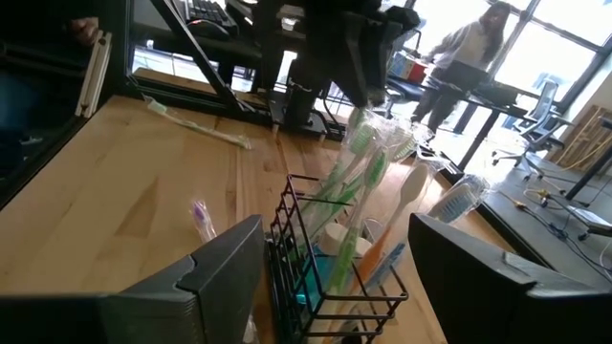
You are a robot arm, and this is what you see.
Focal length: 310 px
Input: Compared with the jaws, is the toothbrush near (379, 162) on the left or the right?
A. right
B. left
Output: A
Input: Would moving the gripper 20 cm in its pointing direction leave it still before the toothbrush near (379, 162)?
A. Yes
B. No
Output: B
